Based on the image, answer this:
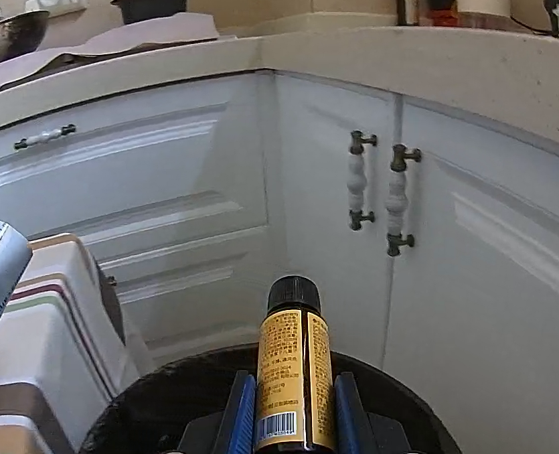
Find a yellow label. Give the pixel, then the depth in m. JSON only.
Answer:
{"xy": [294, 380], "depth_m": 0.110}

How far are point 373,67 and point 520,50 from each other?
18.6 cm

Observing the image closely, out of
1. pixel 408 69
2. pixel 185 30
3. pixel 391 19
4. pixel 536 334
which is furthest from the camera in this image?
pixel 391 19

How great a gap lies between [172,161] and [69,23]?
707 mm

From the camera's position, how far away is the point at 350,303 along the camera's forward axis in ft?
1.994

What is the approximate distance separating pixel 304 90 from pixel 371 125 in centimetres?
19.6

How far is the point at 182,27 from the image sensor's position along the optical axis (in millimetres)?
741

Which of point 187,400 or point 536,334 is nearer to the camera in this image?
point 536,334

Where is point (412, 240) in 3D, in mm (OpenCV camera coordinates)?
(137, 12, 413)

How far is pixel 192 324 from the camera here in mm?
898

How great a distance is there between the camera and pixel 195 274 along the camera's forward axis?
851 mm

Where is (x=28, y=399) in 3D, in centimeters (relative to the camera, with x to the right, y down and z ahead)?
(-15.9, 10.1, 20.6)

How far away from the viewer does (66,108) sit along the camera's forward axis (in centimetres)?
63.0

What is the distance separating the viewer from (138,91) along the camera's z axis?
2.178ft

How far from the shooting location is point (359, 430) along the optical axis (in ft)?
0.277

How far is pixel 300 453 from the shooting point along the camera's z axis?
0.093 meters

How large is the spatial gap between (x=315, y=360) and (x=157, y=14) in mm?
941

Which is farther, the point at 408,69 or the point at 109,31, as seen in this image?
the point at 109,31

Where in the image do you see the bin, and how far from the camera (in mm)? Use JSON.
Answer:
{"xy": [134, 426], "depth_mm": 291}
